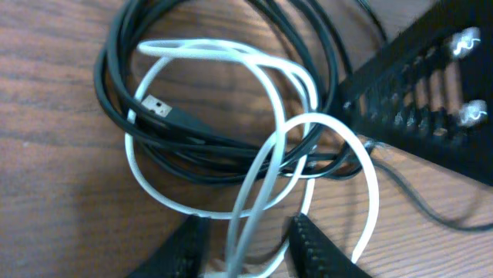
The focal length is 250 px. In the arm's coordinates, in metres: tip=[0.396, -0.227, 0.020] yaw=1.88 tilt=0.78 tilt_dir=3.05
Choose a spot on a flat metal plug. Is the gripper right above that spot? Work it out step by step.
Flat metal plug: at (158, 108)
Where the gripper would land: (226, 223)
Offset right in the image: about -0.035 m
Offset up in the image: about 0.052 m
Image right, in the arm's axes = (cos(yaw), sin(yaw)) = (cos(1.88), sin(1.88)) = (-0.304, 0.953)
Image up, in the arm's axes = (-sin(yaw), cos(yaw)) = (-0.953, -0.304)
Move = offset right * image right + offset up * image up = -0.035 * (-0.304, 0.953) + 0.052 * (-0.953, -0.304) = (-0.039, -0.049) m
Goal = tip + move = (0.396, -0.227) + (-0.039, -0.049) = (0.357, -0.276) m
Distance to move = sqrt((-0.039)^2 + (-0.049)^2) = 0.063 m
Lined up (within 0.02 m)? 0.063 >= 0.02, so no
